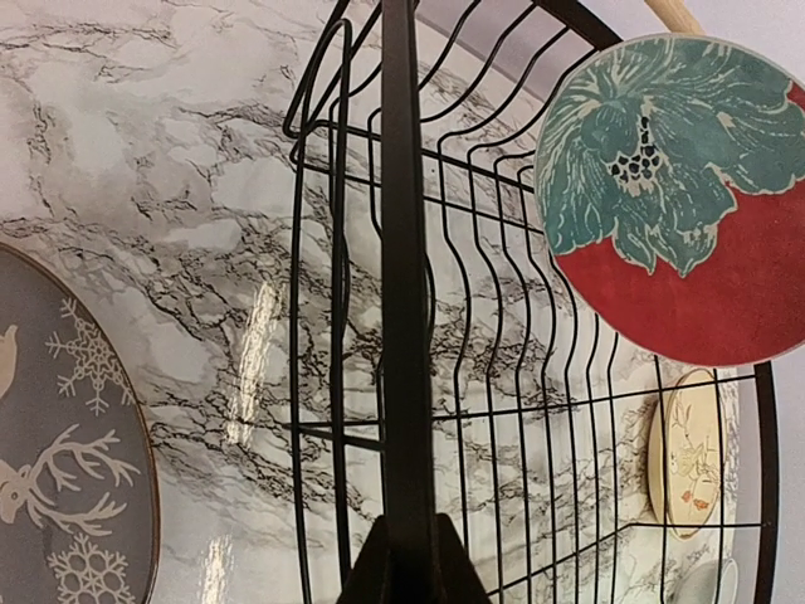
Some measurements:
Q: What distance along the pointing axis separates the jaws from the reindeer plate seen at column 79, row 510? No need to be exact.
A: about 2 cm
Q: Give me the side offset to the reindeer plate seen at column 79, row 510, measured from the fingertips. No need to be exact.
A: 14 cm left
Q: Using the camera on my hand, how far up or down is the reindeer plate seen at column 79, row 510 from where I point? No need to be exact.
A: 5 cm down
